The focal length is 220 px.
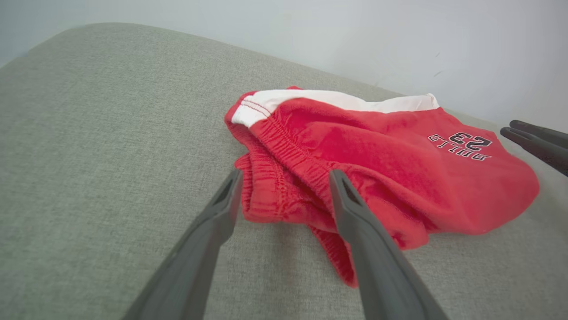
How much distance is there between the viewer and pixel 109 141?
146 mm

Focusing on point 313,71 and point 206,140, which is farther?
point 313,71

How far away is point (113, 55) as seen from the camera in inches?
8.24

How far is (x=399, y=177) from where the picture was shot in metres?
0.130

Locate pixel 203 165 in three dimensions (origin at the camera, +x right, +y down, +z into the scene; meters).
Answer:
(-0.055, 0.008, 0.149)

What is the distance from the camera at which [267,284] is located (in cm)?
11.5

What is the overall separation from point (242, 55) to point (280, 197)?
20.9cm

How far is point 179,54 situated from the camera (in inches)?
9.13

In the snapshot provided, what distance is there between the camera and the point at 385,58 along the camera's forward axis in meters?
0.451

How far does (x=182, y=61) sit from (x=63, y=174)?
15.0 centimetres

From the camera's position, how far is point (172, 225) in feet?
0.400

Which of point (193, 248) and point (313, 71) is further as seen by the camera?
point (313, 71)

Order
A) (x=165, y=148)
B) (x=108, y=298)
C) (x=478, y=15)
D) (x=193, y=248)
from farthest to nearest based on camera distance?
(x=478, y=15) → (x=165, y=148) → (x=108, y=298) → (x=193, y=248)

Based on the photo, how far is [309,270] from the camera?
4.88 inches

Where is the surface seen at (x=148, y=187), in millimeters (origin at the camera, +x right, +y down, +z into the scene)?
(-83, 21, 132)

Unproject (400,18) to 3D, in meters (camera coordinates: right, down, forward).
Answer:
(0.222, -0.252, 0.394)

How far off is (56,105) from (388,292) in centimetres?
23.9

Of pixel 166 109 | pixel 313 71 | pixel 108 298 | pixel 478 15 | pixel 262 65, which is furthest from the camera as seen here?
pixel 478 15

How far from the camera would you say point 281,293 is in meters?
0.114

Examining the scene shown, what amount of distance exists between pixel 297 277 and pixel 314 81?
212 mm

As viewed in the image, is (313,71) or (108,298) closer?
(108,298)

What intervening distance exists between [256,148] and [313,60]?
1.281ft

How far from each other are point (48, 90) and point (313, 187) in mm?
226
